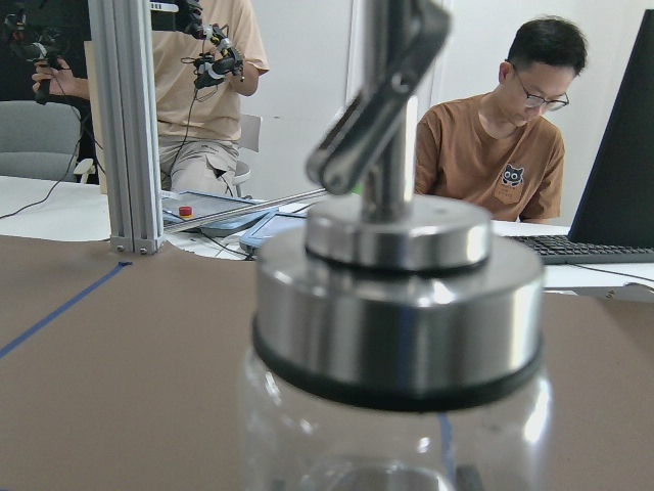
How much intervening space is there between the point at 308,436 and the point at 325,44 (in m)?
2.35

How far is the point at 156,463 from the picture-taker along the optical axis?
1.042ft

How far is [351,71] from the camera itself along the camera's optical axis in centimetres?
235.6

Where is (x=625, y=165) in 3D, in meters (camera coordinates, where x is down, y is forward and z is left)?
(-0.106, 0.637, -0.402)

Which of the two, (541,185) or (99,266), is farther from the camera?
(541,185)

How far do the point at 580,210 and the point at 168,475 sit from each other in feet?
2.05

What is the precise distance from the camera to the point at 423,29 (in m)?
0.18

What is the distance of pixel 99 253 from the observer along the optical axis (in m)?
0.64

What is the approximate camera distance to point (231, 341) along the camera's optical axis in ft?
1.52

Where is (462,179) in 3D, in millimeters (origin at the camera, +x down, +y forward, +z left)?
(-196, 1439, -408)

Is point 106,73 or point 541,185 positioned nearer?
point 106,73

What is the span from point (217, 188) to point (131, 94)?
0.99 meters

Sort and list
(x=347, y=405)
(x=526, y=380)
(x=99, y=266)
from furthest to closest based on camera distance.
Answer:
(x=99, y=266), (x=526, y=380), (x=347, y=405)

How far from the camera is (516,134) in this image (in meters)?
1.42

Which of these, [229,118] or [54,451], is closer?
[54,451]

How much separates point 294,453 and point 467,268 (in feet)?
0.41

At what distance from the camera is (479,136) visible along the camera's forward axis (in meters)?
1.43

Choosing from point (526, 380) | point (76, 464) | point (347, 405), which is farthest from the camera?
point (76, 464)

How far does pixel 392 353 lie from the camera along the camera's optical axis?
0.18 meters

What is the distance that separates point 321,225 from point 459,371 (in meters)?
0.09

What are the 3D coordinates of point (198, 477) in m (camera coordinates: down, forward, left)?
(0.153, 0.310, 0.085)

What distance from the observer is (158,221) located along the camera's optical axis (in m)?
0.64

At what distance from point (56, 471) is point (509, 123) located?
139.0 cm
